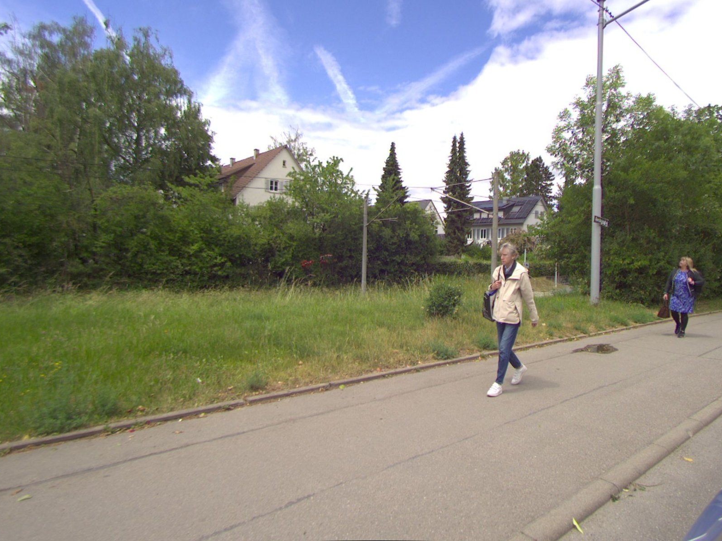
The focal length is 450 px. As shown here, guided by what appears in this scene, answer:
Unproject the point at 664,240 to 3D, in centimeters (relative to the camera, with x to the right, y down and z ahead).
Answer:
(1015, -97, 1462)

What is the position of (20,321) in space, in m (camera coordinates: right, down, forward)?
(-5.18, 0.75, 7.05)

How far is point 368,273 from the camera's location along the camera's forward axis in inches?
1368

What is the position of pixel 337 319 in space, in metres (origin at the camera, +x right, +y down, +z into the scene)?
(-0.41, 0.83, 7.81)

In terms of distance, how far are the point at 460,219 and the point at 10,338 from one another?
50232mm

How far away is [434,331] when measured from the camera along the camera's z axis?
7.68m

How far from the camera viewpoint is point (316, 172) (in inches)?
1268

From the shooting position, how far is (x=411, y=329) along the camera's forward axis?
7.70 m

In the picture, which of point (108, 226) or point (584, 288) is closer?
point (584, 288)

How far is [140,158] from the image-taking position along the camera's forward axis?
112 ft

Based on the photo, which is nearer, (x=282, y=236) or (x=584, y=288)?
(x=584, y=288)

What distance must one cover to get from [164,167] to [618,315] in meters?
32.9

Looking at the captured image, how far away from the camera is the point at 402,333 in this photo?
7.30 meters

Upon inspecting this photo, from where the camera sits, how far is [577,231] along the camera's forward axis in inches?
703

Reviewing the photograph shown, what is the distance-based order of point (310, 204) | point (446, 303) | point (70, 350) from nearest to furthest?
point (70, 350), point (446, 303), point (310, 204)

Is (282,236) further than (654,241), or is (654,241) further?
(282,236)

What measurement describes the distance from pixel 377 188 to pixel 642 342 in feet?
89.9

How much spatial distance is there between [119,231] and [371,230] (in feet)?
56.8

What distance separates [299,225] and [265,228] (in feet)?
7.74

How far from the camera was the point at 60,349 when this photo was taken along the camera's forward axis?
5125 millimetres

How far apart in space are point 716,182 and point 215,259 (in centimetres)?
2547

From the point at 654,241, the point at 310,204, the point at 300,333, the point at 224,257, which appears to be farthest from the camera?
the point at 310,204

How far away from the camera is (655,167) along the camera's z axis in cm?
1288
